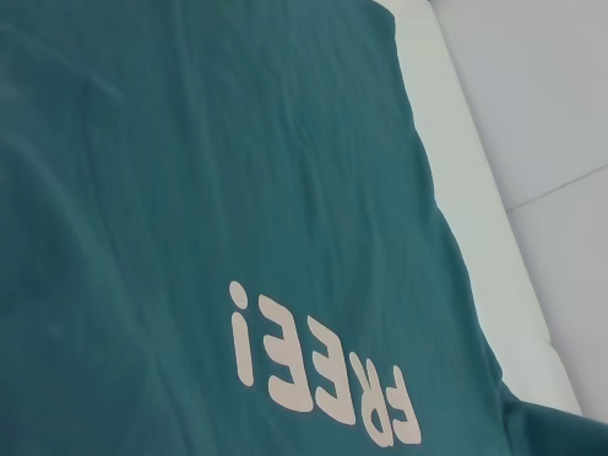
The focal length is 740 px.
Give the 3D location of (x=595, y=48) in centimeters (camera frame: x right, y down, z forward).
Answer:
(38.0, -23.5, 100.7)

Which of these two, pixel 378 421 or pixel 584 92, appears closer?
pixel 378 421

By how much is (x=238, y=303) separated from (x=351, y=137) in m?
0.264

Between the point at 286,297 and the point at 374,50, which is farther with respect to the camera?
the point at 374,50

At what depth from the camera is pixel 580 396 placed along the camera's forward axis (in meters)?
0.867

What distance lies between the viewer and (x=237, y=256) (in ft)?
1.127

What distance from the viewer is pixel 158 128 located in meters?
0.334

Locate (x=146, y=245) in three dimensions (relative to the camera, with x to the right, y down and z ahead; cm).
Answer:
(-6.0, 0.7, 28.5)

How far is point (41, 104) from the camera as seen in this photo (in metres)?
0.258

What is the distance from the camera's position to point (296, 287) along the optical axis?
1.247 ft

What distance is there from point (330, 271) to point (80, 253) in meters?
0.204

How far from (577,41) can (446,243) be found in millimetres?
524

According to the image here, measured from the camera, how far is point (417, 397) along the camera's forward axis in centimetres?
45.3

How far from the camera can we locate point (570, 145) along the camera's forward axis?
981mm

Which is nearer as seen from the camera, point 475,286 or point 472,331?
point 472,331

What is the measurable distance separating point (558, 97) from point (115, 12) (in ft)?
2.596

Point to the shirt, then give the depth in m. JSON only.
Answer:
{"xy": [148, 145], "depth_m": 0.320}

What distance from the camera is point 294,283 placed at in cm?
38.2
